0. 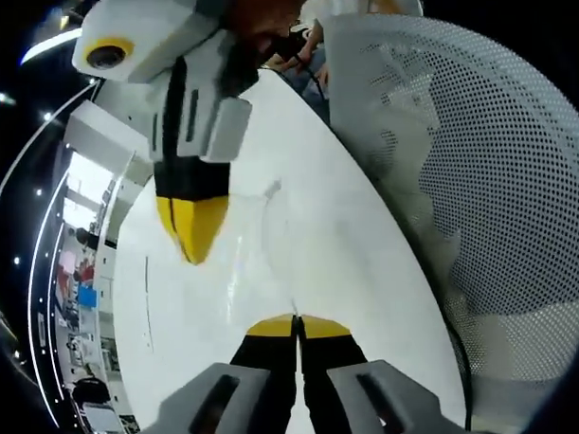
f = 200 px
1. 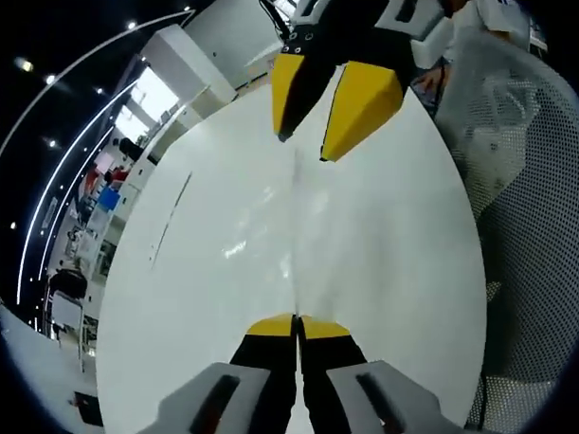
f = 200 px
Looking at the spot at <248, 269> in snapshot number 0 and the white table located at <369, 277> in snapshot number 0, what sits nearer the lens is the white table located at <369, 277> in snapshot number 0.
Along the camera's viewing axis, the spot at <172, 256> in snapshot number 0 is 15.6in out.
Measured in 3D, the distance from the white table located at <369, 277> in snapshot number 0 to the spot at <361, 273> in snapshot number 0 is 0.4in.
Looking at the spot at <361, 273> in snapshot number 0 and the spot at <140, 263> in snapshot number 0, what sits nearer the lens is the spot at <361, 273> in snapshot number 0.
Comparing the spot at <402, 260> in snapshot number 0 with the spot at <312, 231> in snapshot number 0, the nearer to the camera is the spot at <402, 260> in snapshot number 0.
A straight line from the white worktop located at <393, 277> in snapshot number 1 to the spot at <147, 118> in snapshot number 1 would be 235.6in long.
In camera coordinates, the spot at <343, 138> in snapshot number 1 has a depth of 3.5in.
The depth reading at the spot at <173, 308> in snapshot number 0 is 13.3in.
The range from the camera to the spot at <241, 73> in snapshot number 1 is 142.7in.
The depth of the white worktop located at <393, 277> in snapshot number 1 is 6.3in.
